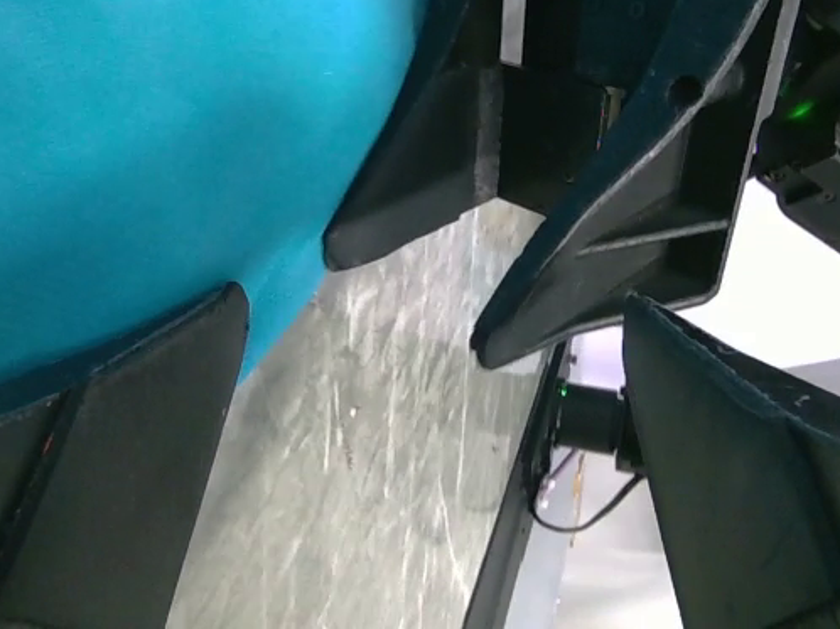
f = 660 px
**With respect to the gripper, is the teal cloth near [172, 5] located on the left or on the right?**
Left

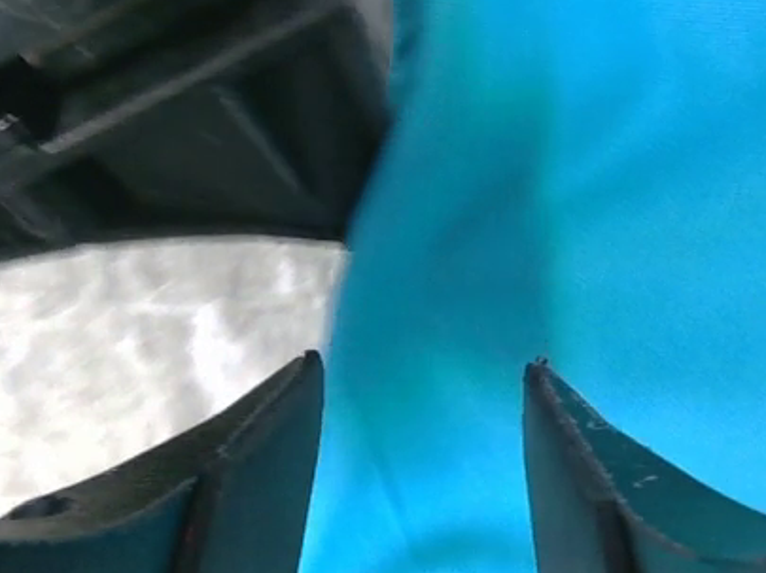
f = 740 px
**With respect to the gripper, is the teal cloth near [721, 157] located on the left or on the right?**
Right

